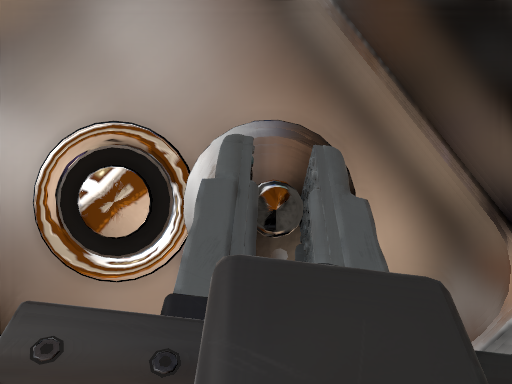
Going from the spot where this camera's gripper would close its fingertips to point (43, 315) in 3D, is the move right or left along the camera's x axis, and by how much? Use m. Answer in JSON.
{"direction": "left", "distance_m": 0.042}

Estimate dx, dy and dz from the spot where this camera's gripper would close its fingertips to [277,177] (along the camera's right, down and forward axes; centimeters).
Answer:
(0.0, 0.1, 0.7)

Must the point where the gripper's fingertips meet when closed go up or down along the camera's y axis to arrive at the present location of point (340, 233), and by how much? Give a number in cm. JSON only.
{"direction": "down", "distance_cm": 1.8}

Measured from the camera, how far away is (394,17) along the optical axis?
0.213 meters

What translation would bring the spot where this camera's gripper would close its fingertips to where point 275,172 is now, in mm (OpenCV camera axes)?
(0, 0, 7)

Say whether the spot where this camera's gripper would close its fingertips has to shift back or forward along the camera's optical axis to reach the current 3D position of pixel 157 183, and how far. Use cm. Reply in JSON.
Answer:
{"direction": "forward", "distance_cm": 8.9}

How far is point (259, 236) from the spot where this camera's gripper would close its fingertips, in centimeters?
2.6

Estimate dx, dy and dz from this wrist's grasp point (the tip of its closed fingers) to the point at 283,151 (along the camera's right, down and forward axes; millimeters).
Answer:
(3, -9, 8)

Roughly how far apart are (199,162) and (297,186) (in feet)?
0.127

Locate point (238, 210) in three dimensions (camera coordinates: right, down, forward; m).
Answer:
(-0.005, 0.005, 0.115)

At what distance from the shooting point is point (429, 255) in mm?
256

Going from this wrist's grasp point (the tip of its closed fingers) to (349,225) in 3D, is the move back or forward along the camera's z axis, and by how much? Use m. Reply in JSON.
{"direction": "back", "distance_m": 0.044}

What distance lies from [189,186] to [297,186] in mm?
41

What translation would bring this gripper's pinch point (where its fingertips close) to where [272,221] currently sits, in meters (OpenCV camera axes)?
(-0.002, 0.017, -0.012)

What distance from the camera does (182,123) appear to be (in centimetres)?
24.8

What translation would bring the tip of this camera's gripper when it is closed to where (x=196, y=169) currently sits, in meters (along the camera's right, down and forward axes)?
(-0.031, -0.002, 0.008)

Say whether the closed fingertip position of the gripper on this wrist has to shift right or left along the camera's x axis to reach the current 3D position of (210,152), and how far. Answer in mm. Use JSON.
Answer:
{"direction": "left", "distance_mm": 25}

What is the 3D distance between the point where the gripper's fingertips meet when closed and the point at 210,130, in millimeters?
101

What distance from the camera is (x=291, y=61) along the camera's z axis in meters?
0.250

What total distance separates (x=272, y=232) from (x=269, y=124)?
45 millimetres
